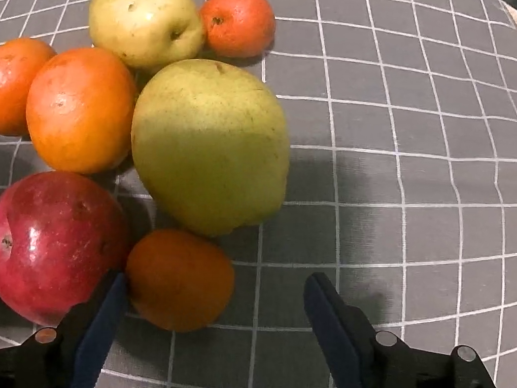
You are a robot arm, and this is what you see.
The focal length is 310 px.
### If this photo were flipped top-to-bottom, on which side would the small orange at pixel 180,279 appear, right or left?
Left.

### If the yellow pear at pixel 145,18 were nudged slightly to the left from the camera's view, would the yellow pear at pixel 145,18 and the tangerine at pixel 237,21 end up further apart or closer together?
Further apart.

